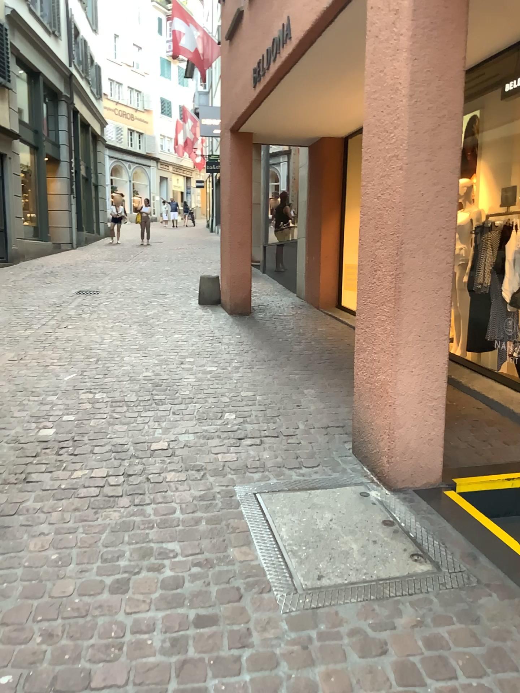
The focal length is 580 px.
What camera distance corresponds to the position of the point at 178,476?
2.95 m

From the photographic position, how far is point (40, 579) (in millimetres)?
2107

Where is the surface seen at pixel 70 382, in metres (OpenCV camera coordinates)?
(-1.46, 0.33, 4.47)

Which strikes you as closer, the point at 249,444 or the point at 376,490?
the point at 376,490

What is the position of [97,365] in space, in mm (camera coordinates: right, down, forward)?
(-1369, 225, 4895)

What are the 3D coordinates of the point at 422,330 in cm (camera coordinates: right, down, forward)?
(79, -4, 277)

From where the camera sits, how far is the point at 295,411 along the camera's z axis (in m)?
3.87

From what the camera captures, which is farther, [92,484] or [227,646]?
[92,484]

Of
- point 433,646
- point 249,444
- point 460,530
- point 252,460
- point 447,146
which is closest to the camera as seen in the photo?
point 433,646

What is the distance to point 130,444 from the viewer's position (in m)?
3.35

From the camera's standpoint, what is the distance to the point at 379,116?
2.72m

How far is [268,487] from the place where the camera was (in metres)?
2.86

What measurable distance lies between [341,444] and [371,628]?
1.57 meters

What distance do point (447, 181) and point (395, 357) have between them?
86 centimetres

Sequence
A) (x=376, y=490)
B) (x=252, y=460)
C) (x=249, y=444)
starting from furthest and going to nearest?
(x=249, y=444) → (x=252, y=460) → (x=376, y=490)

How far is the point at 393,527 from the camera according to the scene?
2.50 metres

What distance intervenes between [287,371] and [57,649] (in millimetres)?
3178

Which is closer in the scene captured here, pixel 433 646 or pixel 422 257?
pixel 433 646

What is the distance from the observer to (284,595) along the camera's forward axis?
2.03 meters

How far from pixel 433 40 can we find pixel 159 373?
310 cm

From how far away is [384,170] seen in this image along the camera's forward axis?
273cm

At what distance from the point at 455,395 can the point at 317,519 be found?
2.13 meters

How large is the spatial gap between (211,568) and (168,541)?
262mm
